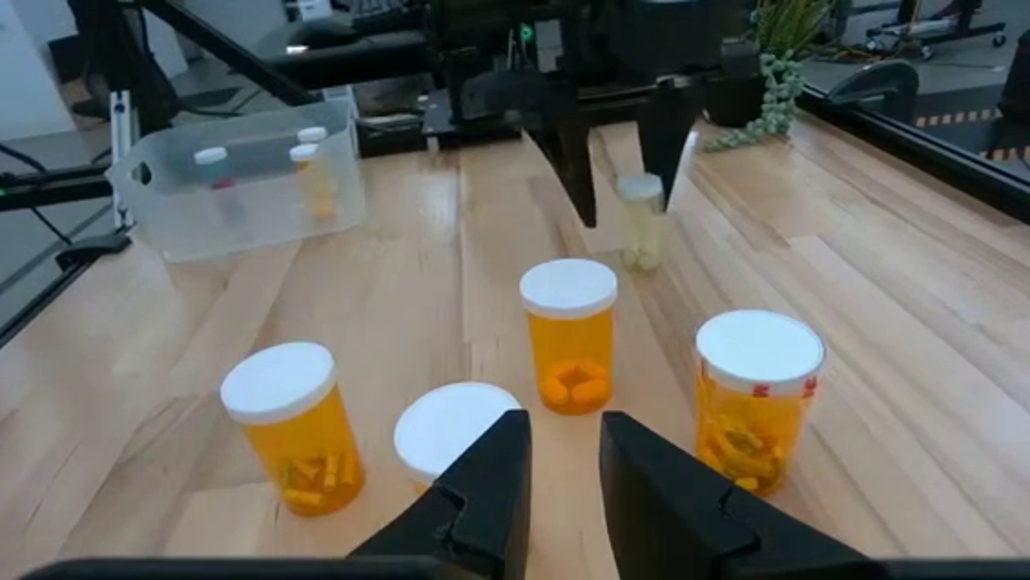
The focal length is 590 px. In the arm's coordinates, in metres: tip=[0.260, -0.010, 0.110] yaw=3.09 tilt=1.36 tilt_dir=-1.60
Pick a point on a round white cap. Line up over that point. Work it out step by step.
Round white cap: pixel (456, 411)
Where the gripper would land: below the picture
Offset right in the picture: about -0.037 m
Offset up in the picture: about 0.075 m
Picture right, in the arm's axes = (cos(yaw), sin(yaw)) = (cos(3.09), sin(3.09)) = (-0.999, 0.052)
Picture up, in the arm's axes = (-sin(yaw), cos(yaw)) = (-0.052, -0.999)
Move = offset right * picture right + offset up * picture up = -0.037 * (-0.999, 0.052) + 0.075 * (-0.052, -0.999) = (0.033, -0.077) m
Target = tip + move = (0.260, -0.010) + (0.033, -0.077) = (0.293, -0.087) m
Distance to move = sqrt(0.033^2 + (-0.077)^2) = 0.084 m
Lined up to begin with (within 0.02 m)? 0.084 >= 0.02, so no
